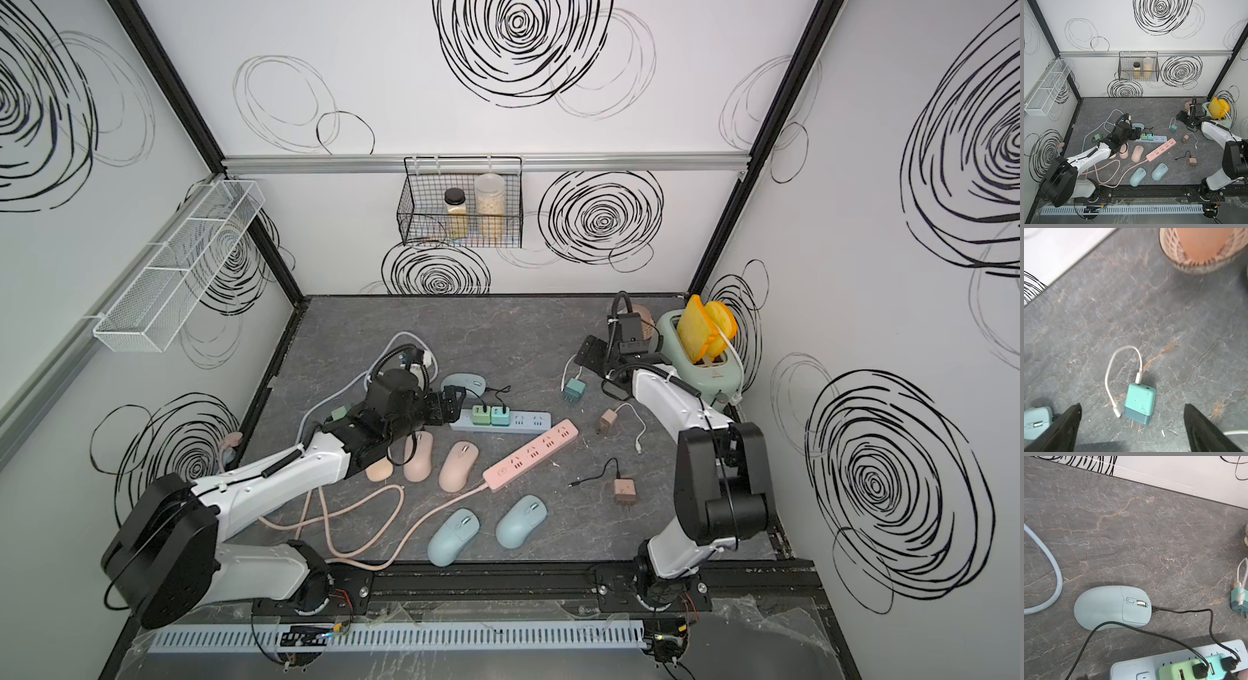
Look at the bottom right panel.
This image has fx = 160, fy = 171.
<question>Not the length, the width: how wide is the pale blue oval wireless mouse at pixel x=1109, y=607 in centimeters? Format: JSON</question>
<answer>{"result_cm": 4.7}</answer>
<question>Could you tell me how long the pale blue oval wireless mouse at pixel x=1109, y=607 is in the real world in centimeters? Format: JSON</question>
<answer>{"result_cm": 11.0}</answer>
<question>I'd like the distance from the camera to the pale blue oval wireless mouse at pixel x=1109, y=607. In centimeters, please. Format: JSON</question>
<answer>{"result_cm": 21.6}</answer>
